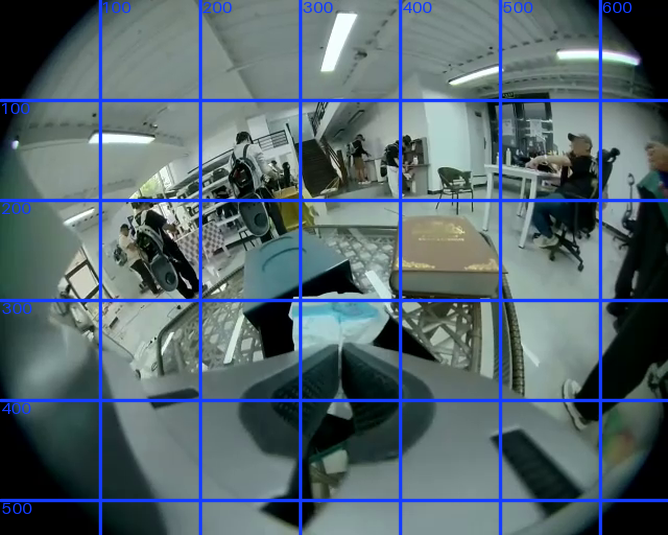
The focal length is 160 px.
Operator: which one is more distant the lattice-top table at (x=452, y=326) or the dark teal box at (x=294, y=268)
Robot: the dark teal box
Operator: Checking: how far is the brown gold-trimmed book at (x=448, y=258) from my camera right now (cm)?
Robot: 19.4cm
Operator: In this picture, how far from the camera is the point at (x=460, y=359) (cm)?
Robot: 13.7cm
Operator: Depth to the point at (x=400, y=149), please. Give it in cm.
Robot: 294.5cm
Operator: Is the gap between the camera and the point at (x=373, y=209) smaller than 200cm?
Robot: no
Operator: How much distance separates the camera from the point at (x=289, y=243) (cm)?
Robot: 31.6cm
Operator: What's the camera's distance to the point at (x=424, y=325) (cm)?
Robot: 18.3cm
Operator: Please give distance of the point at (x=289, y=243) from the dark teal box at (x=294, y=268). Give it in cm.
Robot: 10.9cm
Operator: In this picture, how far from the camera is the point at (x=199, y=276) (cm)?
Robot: 238.3cm
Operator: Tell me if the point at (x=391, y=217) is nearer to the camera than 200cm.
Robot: no
